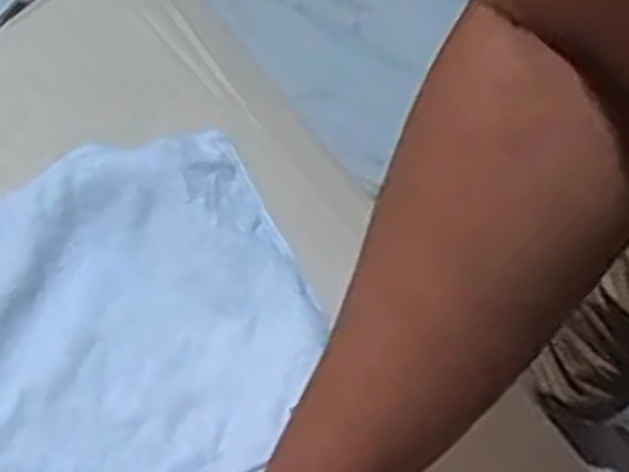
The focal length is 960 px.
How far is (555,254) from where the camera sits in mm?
390

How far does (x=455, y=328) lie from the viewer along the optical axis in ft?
1.266

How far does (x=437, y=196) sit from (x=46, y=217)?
284 millimetres

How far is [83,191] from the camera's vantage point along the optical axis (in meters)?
0.593

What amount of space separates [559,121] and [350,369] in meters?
0.120

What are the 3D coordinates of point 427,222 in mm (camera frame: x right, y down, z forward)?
(41, -4, 391)

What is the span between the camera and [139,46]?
70.0cm

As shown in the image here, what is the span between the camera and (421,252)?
15.32 inches

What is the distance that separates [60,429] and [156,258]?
4.77 inches

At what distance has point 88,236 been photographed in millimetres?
588

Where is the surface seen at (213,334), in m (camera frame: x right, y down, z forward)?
(-0.062, 0.059, 0.575)

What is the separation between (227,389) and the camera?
1.837 feet

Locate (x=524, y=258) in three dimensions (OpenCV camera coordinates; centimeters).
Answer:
(7.5, 0.9, 38.6)

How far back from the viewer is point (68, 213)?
587mm

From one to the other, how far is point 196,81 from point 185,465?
0.314 m

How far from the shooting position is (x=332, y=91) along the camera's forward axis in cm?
129.7
